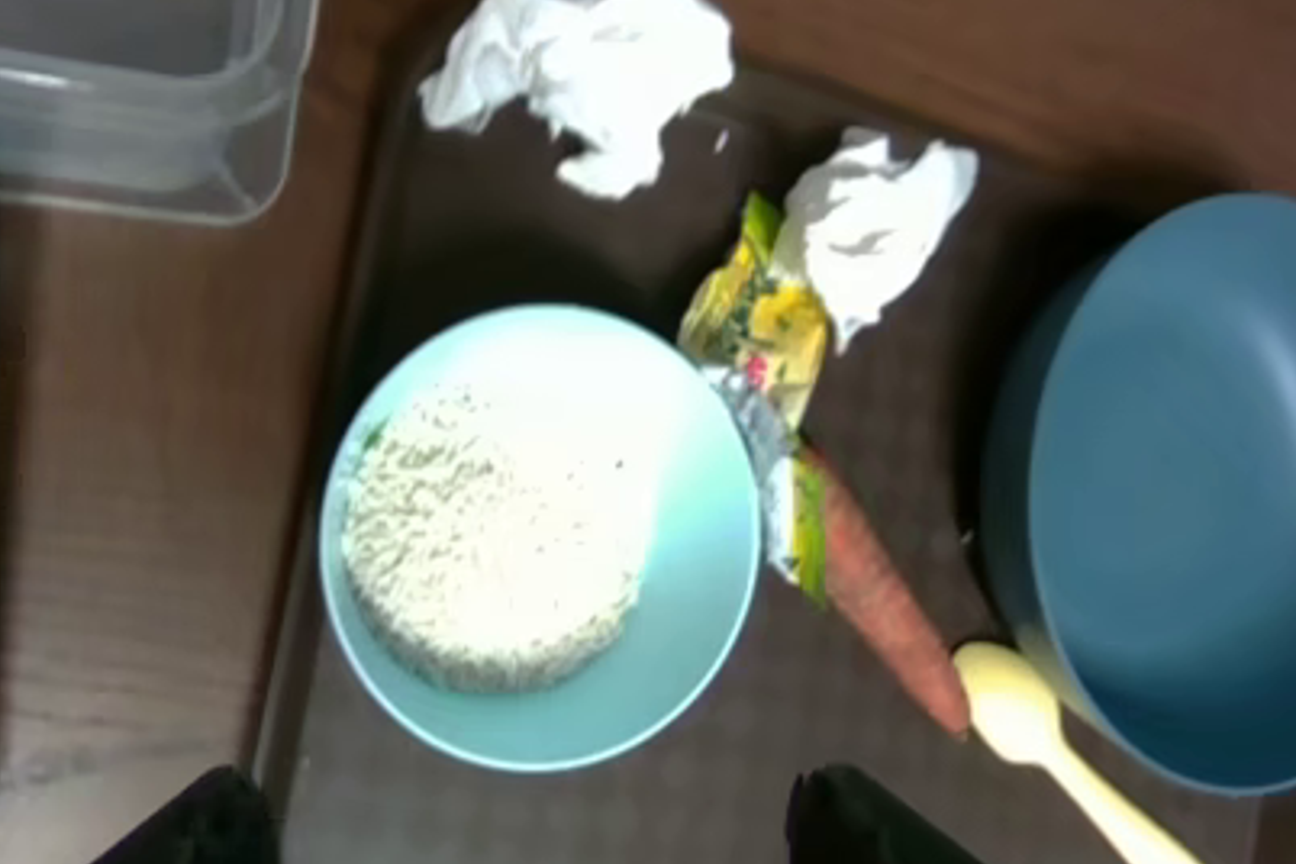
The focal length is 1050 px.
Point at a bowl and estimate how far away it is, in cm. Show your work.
Pixel: (562, 726)
Edges: (540, 307), (540, 768)
Size in pixels = 768 - 307 = 461 px
Physical size ~ 12.0 cm
Depth = focal length * physical size / size in pixels = 1050 * 12.0 / 461 = 27.3 cm
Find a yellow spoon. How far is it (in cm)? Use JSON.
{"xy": [1013, 701], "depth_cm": 35.8}
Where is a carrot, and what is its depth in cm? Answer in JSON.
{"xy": [862, 581], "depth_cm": 32.7}
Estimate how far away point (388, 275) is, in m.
0.30
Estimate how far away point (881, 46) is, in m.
0.36
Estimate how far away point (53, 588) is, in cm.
27.7
